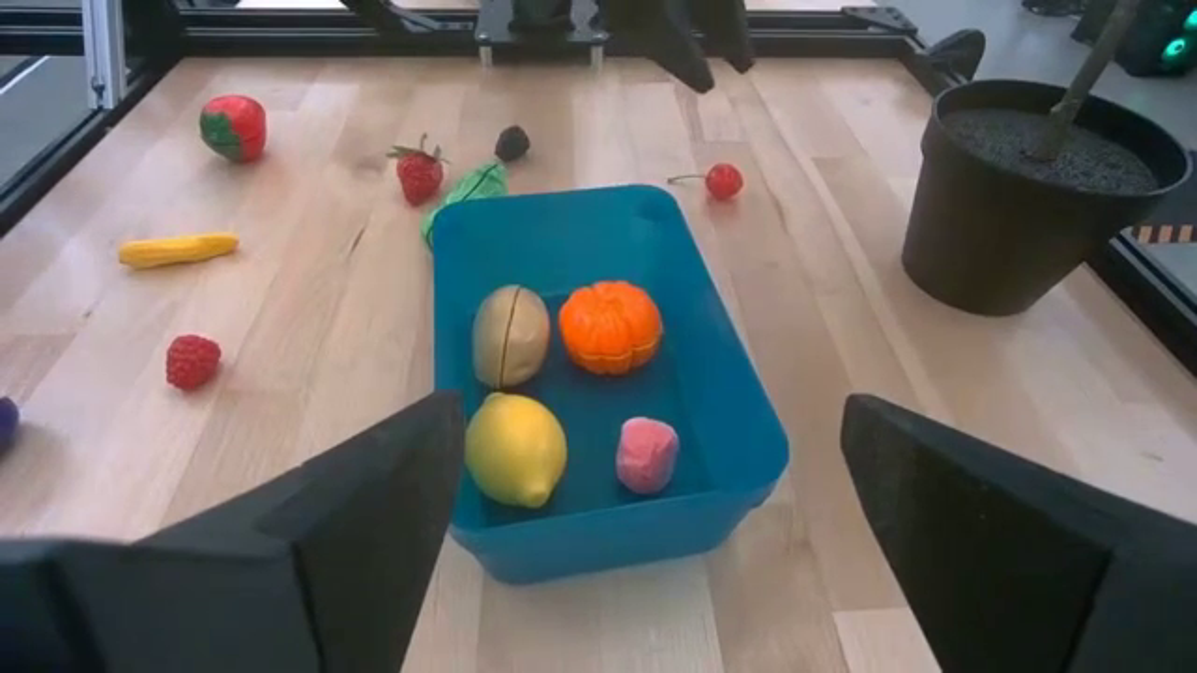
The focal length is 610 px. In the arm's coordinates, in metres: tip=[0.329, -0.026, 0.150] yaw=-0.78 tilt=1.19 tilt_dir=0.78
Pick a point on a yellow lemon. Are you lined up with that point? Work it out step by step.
Yellow lemon: pixel (511, 449)
Going straight down, the gripper lands: below the image
Offset right in the image: about -0.042 m
Offset up in the image: about 0.084 m
Image right, in the arm's axes = (cos(yaw), sin(yaw)) = (cos(-0.78), sin(-0.78)) = (0.711, -0.703)
Image up, in the arm's axes = (-sin(yaw), cos(yaw)) = (0.703, 0.711)
Move = offset right * image right + offset up * image up = -0.042 * (0.711, -0.703) + 0.084 * (0.703, 0.711) = (0.029, 0.089) m
Goal = tip + move = (0.329, -0.026) + (0.029, 0.089) = (0.358, 0.063) m
Distance to move = sqrt(0.029^2 + 0.089^2) = 0.094 m
Lined up (within 0.02 m)? 0.094 >= 0.02, so no
